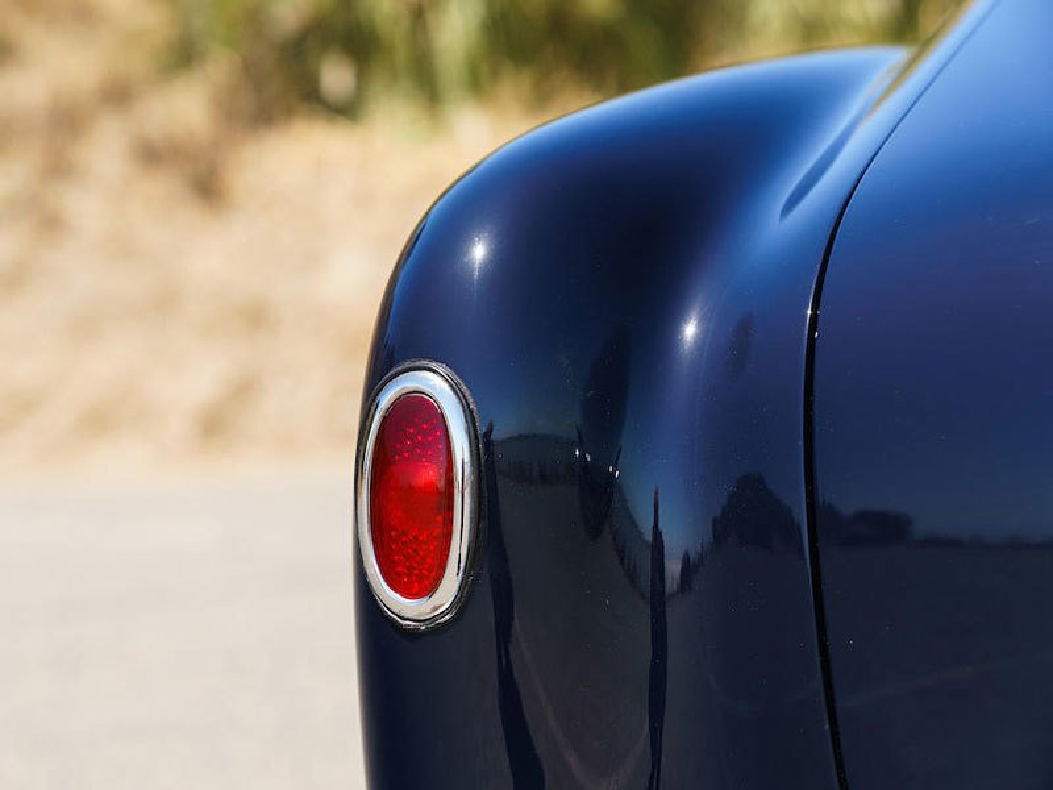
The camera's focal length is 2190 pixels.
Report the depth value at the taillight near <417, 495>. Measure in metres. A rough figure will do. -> approximately 1.16m
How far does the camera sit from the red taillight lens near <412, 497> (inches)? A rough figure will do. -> approximately 46in
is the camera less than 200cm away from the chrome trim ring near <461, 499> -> yes
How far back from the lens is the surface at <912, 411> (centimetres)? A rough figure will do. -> approximately 104cm
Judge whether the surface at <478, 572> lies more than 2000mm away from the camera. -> no
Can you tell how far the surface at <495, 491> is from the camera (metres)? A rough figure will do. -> approximately 1.13m
